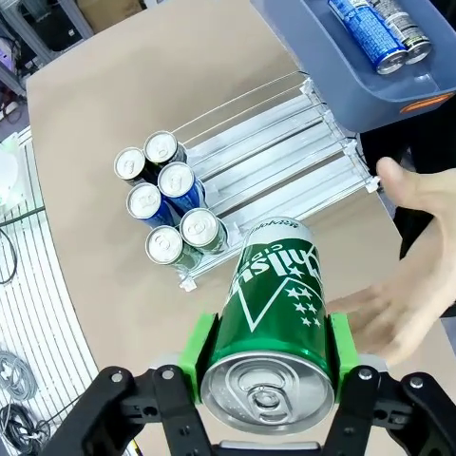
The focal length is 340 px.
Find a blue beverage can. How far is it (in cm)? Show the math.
Pixel: (148, 206)
Endpoints: (138, 219), (165, 198)
Size in pixels = √((165 − 138)² + (219 − 198)²) = 34 px
Real size ≈ 4.6 cm
Distance from the camera = focal length × real size / size in pixels = 340 × 4.6 / 34 = 46.0 cm
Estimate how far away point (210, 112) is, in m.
0.622
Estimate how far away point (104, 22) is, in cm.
151.2
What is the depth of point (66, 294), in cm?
70.8
